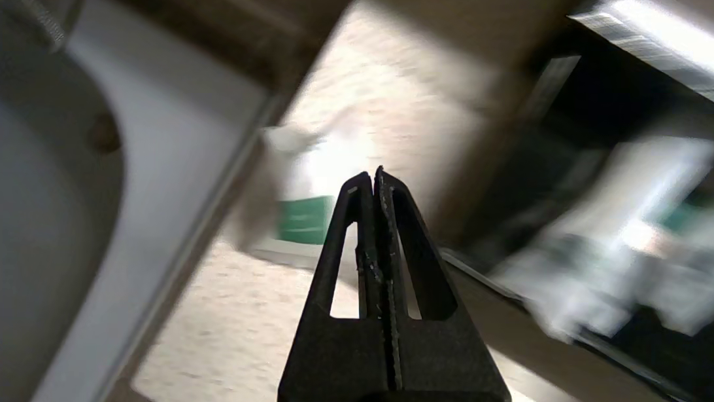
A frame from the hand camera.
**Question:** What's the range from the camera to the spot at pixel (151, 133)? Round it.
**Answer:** 48 centimetres.

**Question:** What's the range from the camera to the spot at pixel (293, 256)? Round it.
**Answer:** 25 centimetres.

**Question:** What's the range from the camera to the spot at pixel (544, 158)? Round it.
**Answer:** 24 centimetres.

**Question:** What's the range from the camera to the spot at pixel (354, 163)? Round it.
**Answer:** 25 centimetres.

